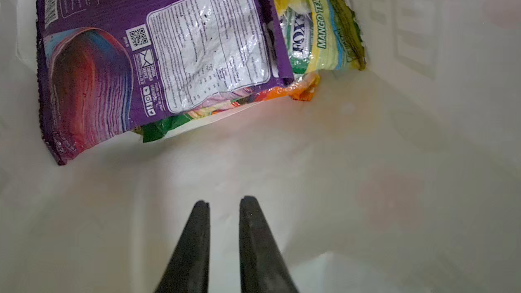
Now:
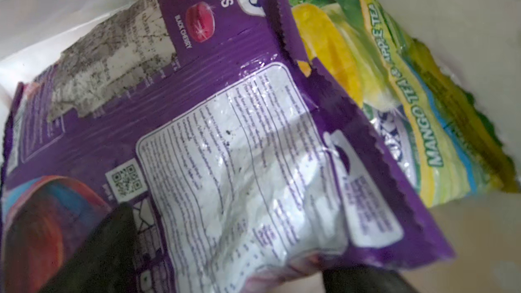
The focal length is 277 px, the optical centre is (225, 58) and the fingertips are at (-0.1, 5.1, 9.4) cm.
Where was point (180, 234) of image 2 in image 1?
[169, 70]
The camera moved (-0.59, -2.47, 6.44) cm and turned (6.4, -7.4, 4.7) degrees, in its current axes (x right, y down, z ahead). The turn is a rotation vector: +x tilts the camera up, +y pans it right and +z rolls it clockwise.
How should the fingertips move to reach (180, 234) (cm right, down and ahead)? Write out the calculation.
Match in image 1: (169, 70)
Lens distortion: small
With the camera's turn undone = (169, 70) rotated by (-6.4, 7.4, -4.7) degrees = (207, 104)
Shift in y = 104 − 234 = -130 px
Pixels from centre = 104 − 58 = 46 px
Depth = (focal length × move down − pixels from centre × move ahead) / shift = (277 × (-2.47) − 46 × 6.44) / (-130) = (-684.19 − 296.24) / (-130) = -980.43 / (-130) = 7.5 cm
Right of the camera ≈ -1.2 cm
Down from the camera ≈ 4.5 cm
Offset = (right, down, depth) − fingertips = (-1.2, 4.5, 7.5) − (-0.1, 5.1, 9.4) = (-1.1, -0.6, -1.9) cm
Is that point where the fingertips would close? maybe
